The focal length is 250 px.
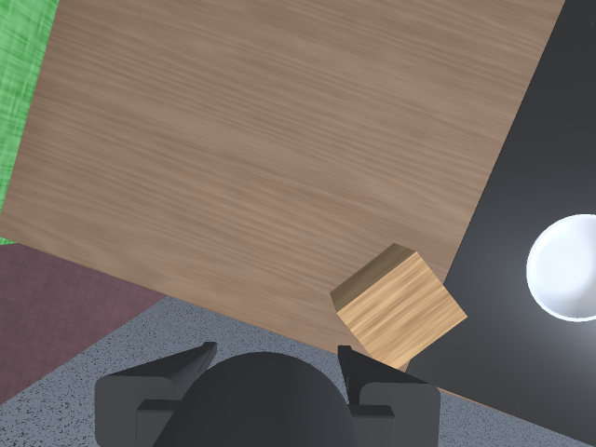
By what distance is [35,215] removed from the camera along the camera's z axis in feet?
0.75

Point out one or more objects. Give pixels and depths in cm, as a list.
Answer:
- bowl [565,268]: 22.0 cm
- block [396,305]: 18.3 cm

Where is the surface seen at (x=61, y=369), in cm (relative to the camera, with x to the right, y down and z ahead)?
(-37.6, 23.2, 39.3)

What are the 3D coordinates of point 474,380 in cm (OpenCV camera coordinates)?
(16.5, 14.7, 23.1)

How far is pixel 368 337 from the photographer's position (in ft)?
0.61

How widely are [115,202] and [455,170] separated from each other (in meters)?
0.31

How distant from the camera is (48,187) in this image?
0.23 metres

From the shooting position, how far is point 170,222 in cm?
22.7

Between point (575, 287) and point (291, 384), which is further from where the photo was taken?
point (575, 287)

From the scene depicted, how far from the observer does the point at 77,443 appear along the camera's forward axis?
30.7 cm

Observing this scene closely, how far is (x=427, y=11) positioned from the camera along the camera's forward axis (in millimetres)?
213

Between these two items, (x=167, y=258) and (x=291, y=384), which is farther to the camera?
(x=167, y=258)

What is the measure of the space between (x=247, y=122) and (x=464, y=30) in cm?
20.4

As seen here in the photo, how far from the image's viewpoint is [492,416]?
687mm

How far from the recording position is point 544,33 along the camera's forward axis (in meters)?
0.21

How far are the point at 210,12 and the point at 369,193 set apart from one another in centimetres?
21.0

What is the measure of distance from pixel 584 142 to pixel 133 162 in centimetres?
40.1

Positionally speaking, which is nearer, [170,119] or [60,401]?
[170,119]
